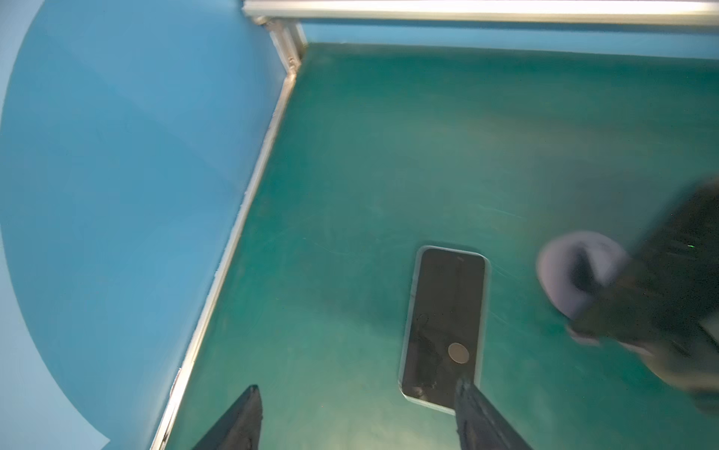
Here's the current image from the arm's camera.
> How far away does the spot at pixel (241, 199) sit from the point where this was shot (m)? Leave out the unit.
0.346
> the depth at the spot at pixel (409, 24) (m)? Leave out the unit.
0.315
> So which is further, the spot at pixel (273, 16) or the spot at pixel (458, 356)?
spot at pixel (273, 16)
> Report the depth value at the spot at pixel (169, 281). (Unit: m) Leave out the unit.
0.279
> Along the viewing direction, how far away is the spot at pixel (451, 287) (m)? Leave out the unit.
0.263
